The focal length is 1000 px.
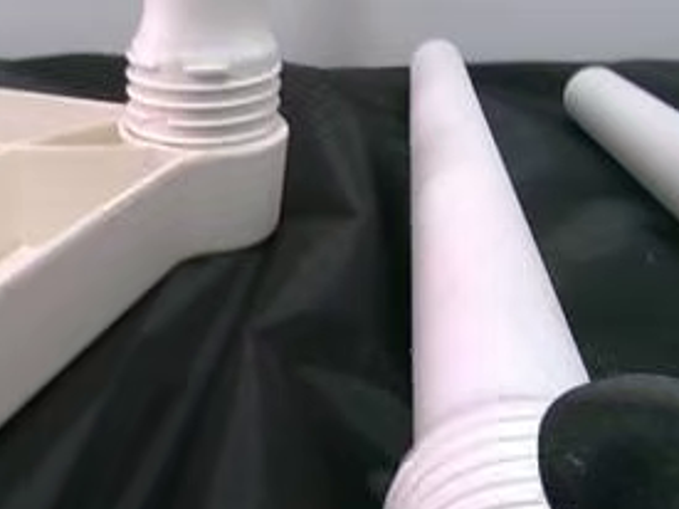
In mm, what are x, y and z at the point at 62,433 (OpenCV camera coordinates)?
(-64, 41, 222)

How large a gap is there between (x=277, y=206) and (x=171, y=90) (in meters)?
0.06

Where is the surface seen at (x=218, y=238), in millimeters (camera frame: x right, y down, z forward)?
(-40, -5, 321)

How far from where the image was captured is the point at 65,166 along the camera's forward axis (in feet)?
0.98

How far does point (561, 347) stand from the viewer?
0.674ft

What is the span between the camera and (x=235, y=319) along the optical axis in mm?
286

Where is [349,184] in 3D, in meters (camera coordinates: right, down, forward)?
(0.002, -0.026, 0.381)

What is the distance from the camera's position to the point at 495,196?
0.30m

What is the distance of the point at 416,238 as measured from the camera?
0.29m

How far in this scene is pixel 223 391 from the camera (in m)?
0.25

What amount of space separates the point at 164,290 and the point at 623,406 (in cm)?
21.6

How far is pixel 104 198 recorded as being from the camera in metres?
0.30

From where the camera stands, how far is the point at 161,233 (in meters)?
0.29

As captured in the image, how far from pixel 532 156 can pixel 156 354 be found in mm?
220

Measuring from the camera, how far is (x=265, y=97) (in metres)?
0.32

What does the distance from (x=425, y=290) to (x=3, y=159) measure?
0.439 feet
